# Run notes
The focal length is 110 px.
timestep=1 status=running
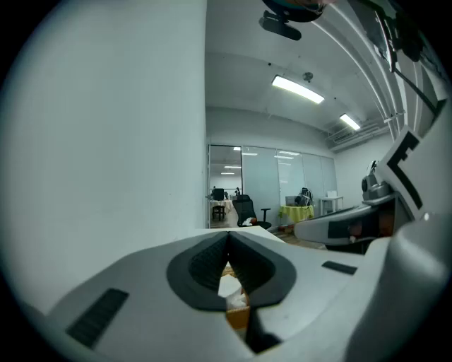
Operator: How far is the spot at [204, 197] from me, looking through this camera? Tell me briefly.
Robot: 187 centimetres.
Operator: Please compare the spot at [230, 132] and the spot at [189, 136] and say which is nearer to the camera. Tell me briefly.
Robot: The spot at [189, 136] is the nearer one.
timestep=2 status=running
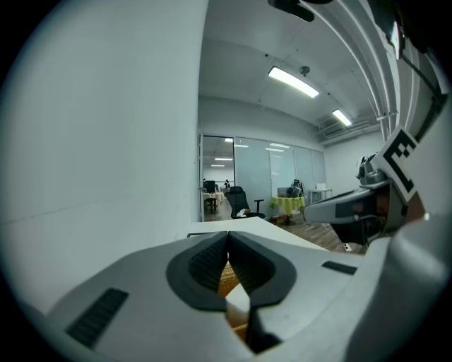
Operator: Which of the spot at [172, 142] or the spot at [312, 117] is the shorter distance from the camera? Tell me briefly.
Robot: The spot at [172, 142] sits closer.
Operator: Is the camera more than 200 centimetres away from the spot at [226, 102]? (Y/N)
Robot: Y.
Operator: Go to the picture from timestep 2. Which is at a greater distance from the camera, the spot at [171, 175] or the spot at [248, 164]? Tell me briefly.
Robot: I think the spot at [248, 164].
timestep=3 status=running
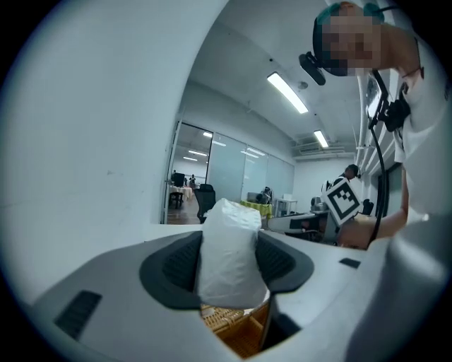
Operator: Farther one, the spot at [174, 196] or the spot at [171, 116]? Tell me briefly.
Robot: Probably the spot at [174, 196].
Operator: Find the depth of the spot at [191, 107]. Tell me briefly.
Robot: 206 centimetres, roughly.
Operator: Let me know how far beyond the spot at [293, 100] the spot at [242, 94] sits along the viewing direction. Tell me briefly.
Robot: Close to 67 centimetres.
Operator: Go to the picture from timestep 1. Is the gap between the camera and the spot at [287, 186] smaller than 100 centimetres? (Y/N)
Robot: N.
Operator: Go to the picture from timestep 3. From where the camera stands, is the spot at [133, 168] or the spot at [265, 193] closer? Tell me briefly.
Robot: Pretty sure it's the spot at [133, 168].
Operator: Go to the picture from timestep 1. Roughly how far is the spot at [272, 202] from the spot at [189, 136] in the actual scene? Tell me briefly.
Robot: Somewhere around 261 centimetres.
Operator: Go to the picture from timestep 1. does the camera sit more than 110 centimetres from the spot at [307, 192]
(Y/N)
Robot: Y.
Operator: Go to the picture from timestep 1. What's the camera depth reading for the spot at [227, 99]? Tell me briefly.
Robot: The depth is 226 centimetres.
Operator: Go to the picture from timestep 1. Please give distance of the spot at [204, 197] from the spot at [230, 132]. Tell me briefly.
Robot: Just about 183 centimetres.
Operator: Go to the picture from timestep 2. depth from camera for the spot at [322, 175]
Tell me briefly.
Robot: 363 centimetres or so.
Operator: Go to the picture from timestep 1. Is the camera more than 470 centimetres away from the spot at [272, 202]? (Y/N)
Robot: N.
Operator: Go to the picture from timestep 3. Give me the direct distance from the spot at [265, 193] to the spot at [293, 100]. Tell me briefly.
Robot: Looks like 206 centimetres.
